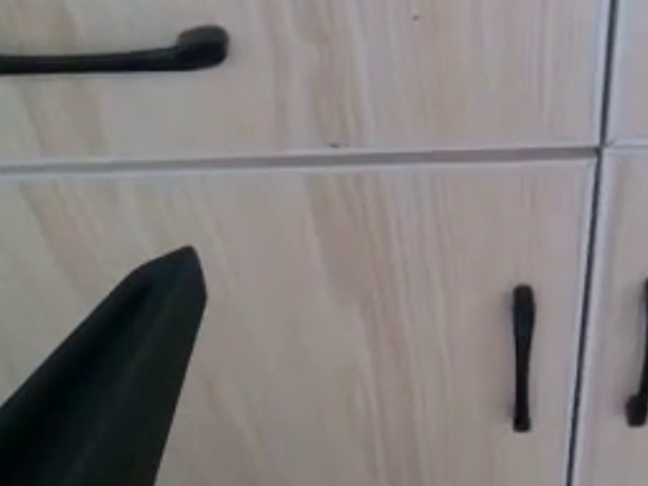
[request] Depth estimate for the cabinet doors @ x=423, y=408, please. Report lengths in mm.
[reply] 606
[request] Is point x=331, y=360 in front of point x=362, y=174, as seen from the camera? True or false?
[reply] False
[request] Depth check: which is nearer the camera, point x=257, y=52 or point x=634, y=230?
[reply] point x=257, y=52
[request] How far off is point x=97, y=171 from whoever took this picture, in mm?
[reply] 454
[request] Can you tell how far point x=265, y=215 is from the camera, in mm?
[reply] 464
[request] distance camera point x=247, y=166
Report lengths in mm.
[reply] 438
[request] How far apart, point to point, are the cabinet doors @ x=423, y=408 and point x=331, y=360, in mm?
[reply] 89
